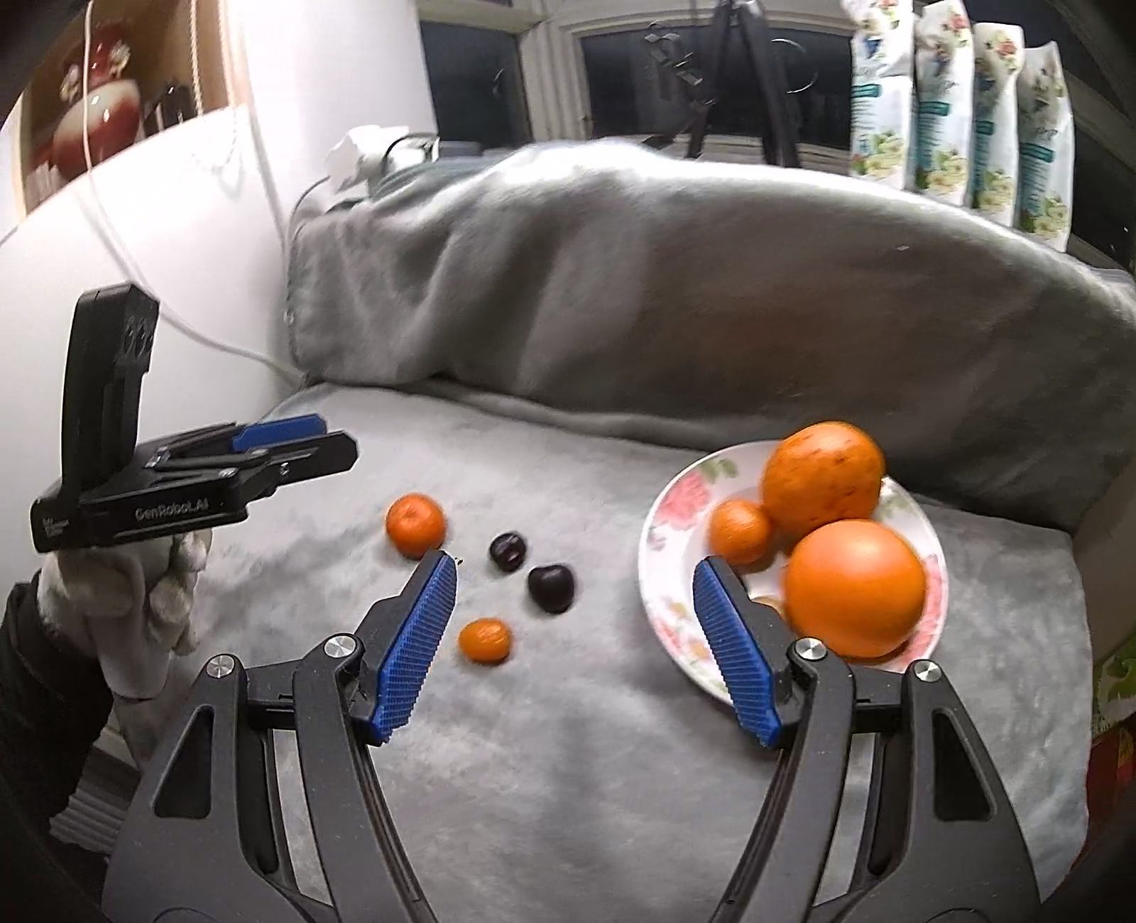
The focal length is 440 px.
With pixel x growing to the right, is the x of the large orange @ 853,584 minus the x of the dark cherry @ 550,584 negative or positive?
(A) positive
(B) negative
A
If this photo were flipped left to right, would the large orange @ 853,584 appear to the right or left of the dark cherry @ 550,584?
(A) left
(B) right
A
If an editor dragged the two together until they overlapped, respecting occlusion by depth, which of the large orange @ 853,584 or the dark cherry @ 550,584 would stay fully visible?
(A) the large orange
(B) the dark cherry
A
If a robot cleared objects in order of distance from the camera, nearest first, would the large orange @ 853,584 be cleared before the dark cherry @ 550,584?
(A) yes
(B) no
A
